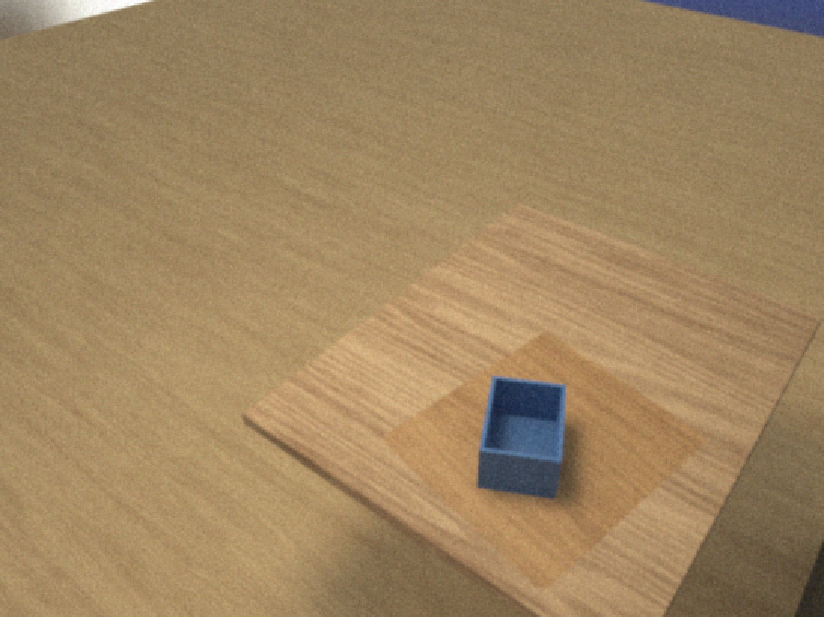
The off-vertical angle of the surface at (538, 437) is 90°.
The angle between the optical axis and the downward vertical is 51°.
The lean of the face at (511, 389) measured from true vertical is 1°.
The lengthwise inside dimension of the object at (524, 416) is 14.5 cm.
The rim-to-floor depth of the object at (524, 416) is 8.3 cm.
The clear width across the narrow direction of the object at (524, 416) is 10.8 cm.
